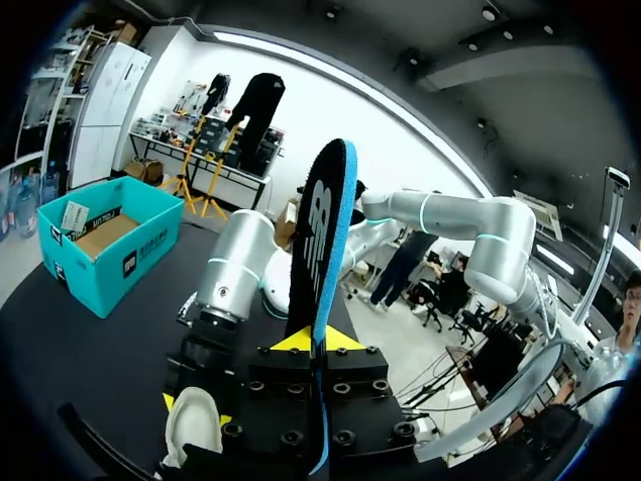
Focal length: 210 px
[request] What's the distance from my viewpoint to point (167, 153)?
[reply] 8.1 feet
[request] From this vantage point, how far off is point (376, 343)?
[reply] 6.4 feet
[request] Please determine how far apart point (376, 343) and point (345, 295) are.
[reply] 2.5 feet
[request] When you look at this photo, can you tell me which of the two, point (200, 190) or point (442, 405), is positioned farther away from the camera that took it?
[reply] Point (200, 190)
[request] Please tell me the depth of point (321, 97) as seen from the camera.
[reply] 8.4 feet
[request] How far does point (286, 230) lie from the point of view of this shot?
[reply] 7.9 feet
